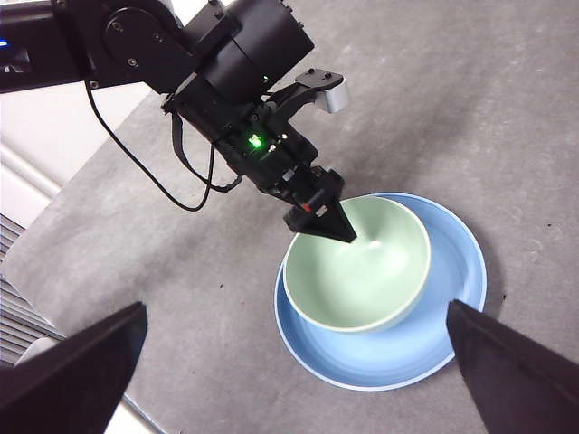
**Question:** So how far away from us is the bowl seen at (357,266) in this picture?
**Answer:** 41.8cm

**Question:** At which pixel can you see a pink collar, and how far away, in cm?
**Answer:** I can't see the pink collar here.

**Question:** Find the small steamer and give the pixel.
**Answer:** I can't tell, because I don't see any small steamer.

